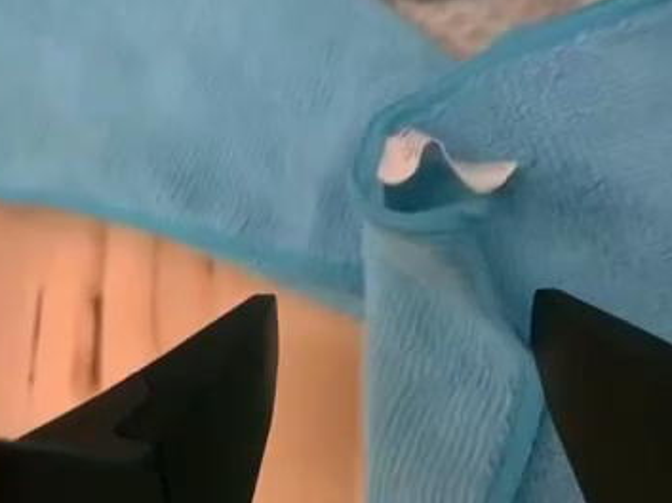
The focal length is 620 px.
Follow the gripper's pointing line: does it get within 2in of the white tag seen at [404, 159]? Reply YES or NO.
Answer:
YES
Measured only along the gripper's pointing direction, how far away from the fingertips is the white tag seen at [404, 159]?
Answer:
The white tag seen at [404, 159]: 1.2in.
